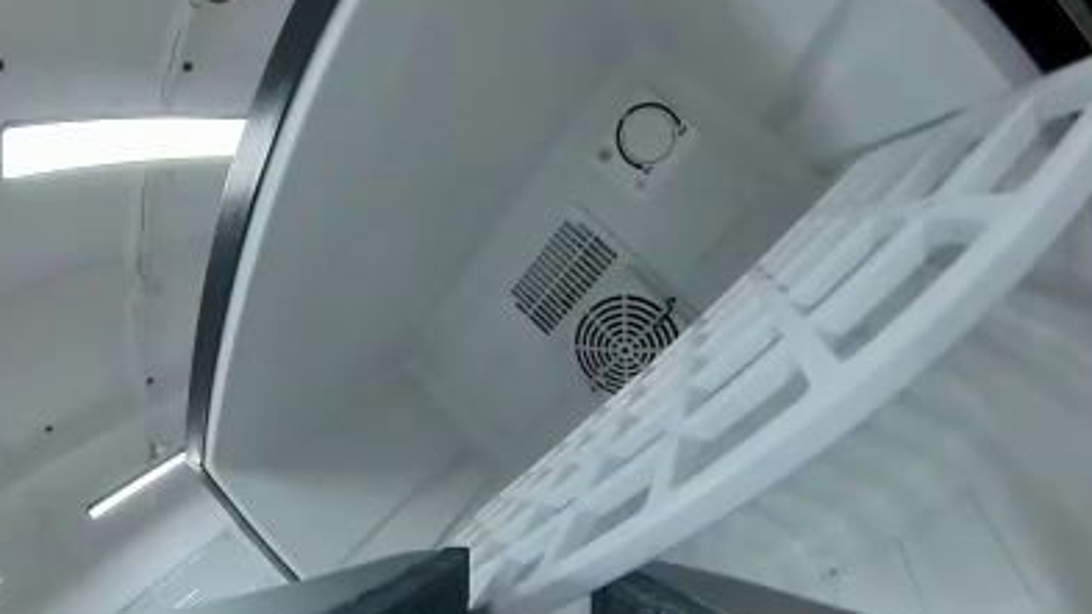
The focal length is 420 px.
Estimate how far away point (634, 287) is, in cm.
29.8
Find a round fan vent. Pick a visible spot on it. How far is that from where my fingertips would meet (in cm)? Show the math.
Where the fingertips would meet: at (515, 539), depth ≈ 10.7 cm
Round fan vent: at (621, 334), depth ≈ 30.4 cm
Forward = object depth - fingertip depth = 30.4 - 10.7 = 19.7 cm
Right of the fingertips ≈ 6.5 cm
Down from the fingertips ≈ -5.8 cm
Distance = sqrt(forward^2 + right^2 + down^2) = sqrt(19.7^2 + 6.5^2 + (-5.8)^2) = 21.5 cm
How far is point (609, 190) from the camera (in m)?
0.284
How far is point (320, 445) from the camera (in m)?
0.289
